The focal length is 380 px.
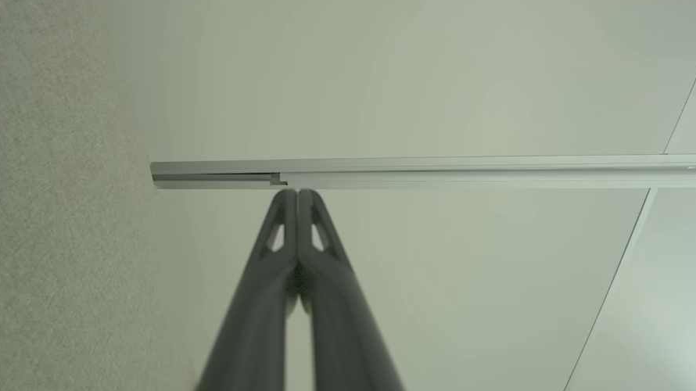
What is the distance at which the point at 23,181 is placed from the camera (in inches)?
7.78

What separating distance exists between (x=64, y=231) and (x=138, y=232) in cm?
12.2

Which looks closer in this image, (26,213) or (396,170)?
(26,213)

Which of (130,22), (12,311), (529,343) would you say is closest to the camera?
(12,311)

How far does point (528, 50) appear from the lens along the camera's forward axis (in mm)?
677

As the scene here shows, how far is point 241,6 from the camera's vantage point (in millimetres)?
591

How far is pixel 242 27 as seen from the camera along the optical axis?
1.992 feet

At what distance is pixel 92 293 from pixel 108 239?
45mm

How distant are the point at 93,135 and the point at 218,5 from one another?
0.407 m

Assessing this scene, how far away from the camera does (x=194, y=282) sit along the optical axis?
2.833ft

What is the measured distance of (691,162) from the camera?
794 mm

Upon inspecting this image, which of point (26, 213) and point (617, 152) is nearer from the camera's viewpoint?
point (26, 213)

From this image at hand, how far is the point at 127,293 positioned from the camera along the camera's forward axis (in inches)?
12.71

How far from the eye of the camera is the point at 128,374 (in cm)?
32.3

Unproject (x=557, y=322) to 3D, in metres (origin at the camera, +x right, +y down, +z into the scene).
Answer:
(0.515, 0.312, 1.016)

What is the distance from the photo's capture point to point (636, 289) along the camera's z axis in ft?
3.034

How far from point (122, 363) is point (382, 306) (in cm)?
68.6

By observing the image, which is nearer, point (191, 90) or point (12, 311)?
point (12, 311)

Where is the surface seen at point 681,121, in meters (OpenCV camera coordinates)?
(0.630, -0.141, 0.765)

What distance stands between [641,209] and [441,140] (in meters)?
0.461

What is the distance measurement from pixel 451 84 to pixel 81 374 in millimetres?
661

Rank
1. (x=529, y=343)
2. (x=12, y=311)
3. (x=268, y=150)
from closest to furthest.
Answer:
(x=12, y=311) → (x=268, y=150) → (x=529, y=343)

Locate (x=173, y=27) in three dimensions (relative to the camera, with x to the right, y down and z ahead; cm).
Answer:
(-28.5, -27.7, 59.2)
